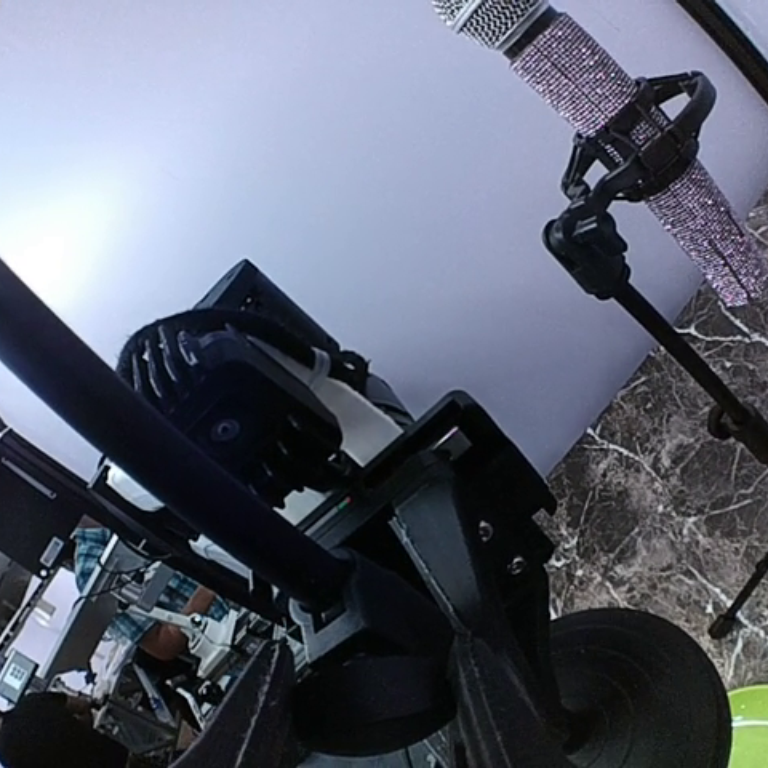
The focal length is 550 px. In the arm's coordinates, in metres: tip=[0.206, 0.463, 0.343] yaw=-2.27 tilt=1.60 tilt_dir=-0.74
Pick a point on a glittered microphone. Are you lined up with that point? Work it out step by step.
Glittered microphone: pixel (551, 52)
Where the gripper would land if lowered vertically: (372, 663)
Offset right in the picture ≈ 0.163 m
Offset up in the picture ≈ 0.184 m
Picture right, in the arm's axes = (cos(yaw), sin(yaw)) = (cos(-2.27), sin(-2.27)) = (-0.644, -0.765)
Picture up, in the arm's axes = (-sin(yaw), cos(yaw)) = (0.765, -0.644)
Move = offset right · picture right + offset up · picture up = 0.163 · (-0.644, -0.765) + 0.184 · (0.765, -0.644) = (0.036, -0.243) m
New position = tip + move = (0.206, 0.463) + (0.036, -0.243) = (0.242, 0.220) m
Distance to move = √(0.036² + (-0.243)²) = 0.246 m
Lined up (within 0.02 m)? 0.246 ≥ 0.02, so no
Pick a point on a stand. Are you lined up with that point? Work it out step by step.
Stand: pixel (583, 239)
Where the gripper would land if lowered vertically: (372, 663)
Offset right in the picture ≈ 0.099 m
Offset up in the picture ≈ 0.146 m
Picture right, in the arm's axes = (cos(yaw), sin(yaw)) = (cos(-2.27), sin(-2.27)) = (-0.644, -0.765)
Picture up, in the arm's axes = (-sin(yaw), cos(yaw)) = (0.765, -0.644)
Move = offset right · picture right + offset up · picture up = 0.099 · (-0.644, -0.765) + 0.146 · (0.765, -0.644) = (0.048, -0.170) m
New position = tip + move = (0.206, 0.463) + (0.048, -0.170) = (0.254, 0.293) m
Distance to move = √(0.048² + (-0.170)²) = 0.177 m
Lined up (within 0.02 m)? 0.177 ≥ 0.02, so no
